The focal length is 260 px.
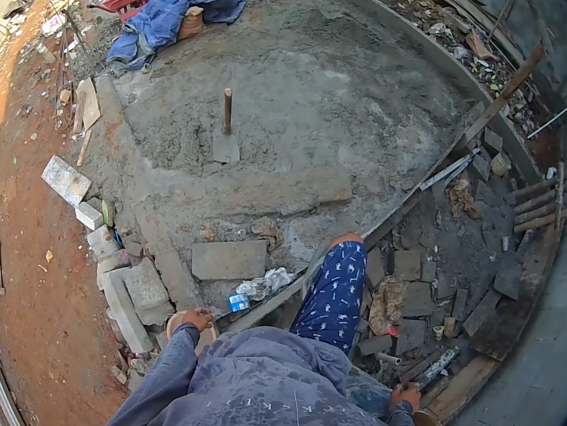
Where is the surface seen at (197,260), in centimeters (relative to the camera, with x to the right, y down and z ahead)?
(-46.0, 26.4, 134.5)

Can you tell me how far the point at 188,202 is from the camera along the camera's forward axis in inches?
55.63

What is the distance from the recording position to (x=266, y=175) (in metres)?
1.522

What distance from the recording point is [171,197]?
141.0 centimetres

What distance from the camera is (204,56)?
193.9cm

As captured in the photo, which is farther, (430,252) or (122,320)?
(430,252)

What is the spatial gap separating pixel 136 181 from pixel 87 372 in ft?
4.867

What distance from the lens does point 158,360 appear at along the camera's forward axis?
0.466 m

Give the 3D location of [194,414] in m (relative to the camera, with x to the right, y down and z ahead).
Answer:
(-0.089, 0.238, 0.225)

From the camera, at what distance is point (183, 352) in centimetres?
50.5

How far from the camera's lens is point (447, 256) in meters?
1.499

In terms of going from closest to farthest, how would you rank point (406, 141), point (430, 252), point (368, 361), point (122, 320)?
point (122, 320) → point (368, 361) → point (430, 252) → point (406, 141)

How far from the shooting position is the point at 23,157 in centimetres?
176.0

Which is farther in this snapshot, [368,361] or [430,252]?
[430,252]

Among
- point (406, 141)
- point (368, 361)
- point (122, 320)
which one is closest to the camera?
point (122, 320)

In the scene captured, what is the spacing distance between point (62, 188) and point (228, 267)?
5.359ft

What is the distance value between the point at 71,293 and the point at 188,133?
1.479m

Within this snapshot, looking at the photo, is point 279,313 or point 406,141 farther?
point 406,141

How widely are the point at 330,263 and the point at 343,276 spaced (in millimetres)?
56

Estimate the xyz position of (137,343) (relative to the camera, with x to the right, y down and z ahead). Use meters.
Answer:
(-0.806, 0.773, 1.196)

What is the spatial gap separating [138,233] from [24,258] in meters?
1.426

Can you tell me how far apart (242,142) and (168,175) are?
0.523m

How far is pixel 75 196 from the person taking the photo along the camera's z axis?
1.544 metres
